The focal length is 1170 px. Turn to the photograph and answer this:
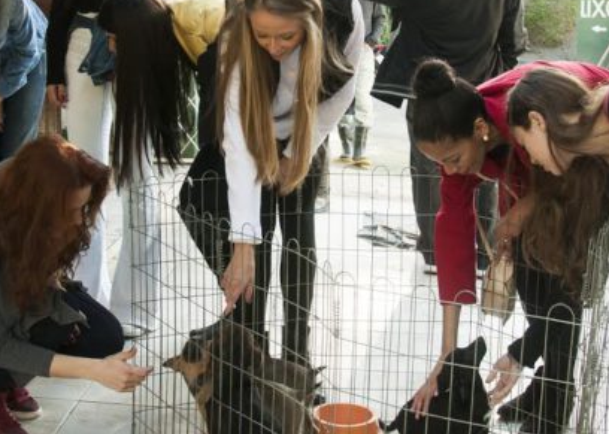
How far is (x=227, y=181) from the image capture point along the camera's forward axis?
293cm

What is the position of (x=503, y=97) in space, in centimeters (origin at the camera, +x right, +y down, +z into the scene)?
(45, -27, 262)

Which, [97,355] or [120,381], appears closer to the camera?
[120,381]

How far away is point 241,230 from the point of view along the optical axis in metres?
2.77

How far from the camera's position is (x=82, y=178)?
2712 mm

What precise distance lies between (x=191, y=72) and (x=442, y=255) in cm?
103

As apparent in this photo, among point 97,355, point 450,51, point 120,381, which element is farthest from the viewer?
point 450,51

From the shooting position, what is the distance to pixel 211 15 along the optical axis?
3.21 metres

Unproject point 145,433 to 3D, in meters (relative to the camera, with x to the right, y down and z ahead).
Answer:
(-0.42, 0.58, 3.18)

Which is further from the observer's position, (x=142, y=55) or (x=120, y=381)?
(x=142, y=55)

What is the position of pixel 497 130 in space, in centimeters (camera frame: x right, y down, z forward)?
(44, -20, 263)

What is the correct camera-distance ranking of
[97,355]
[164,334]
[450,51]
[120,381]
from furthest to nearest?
[450,51], [164,334], [97,355], [120,381]

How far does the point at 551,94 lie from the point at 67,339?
1.41m

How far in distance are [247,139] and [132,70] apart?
53 cm

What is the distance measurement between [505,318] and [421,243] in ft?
6.98

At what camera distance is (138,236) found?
368 cm

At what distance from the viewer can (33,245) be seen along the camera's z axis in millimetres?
2747

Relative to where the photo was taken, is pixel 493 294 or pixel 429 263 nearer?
pixel 493 294

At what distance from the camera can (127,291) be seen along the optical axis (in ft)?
12.9

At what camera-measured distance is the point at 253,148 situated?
282 centimetres

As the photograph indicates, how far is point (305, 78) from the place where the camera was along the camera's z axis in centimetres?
284

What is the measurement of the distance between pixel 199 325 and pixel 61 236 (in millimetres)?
1457

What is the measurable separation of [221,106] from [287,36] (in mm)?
242
